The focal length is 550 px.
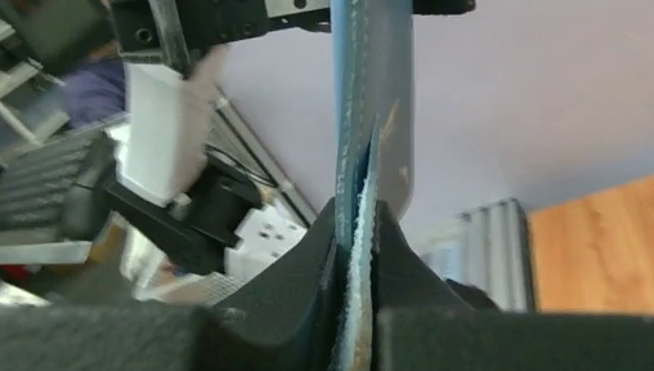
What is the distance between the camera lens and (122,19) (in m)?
0.22

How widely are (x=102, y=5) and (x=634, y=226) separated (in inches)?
25.20

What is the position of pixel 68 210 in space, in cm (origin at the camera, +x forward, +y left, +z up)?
(61.1, 26.7, -2.5)

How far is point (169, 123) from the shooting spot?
0.44 m

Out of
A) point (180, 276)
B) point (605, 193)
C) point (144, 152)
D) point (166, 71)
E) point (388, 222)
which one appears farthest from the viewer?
point (180, 276)

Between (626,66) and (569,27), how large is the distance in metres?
0.09

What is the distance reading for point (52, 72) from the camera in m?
0.81

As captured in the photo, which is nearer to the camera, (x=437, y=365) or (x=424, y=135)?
(x=437, y=365)

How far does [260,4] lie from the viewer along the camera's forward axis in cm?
23.7

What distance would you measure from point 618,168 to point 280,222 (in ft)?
1.58

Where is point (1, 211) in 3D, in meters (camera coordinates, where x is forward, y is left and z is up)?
(0.809, 0.442, -0.034)

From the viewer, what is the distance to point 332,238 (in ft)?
0.37

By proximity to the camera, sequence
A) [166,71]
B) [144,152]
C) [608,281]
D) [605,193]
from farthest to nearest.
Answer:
[605,193] > [608,281] > [144,152] > [166,71]

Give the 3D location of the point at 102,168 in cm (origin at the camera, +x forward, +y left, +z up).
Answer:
(62.4, 24.0, 2.0)

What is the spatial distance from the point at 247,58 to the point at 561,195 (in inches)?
18.99

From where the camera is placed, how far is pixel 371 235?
0.11 m

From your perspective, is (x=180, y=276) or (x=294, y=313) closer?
(x=294, y=313)

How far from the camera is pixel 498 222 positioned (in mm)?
772

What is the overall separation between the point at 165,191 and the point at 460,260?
42.8 centimetres

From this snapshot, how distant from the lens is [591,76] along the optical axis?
655 millimetres

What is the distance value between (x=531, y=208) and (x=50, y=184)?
64.4 centimetres

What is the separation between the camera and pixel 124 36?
0.23 metres

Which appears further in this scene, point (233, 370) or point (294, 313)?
point (294, 313)
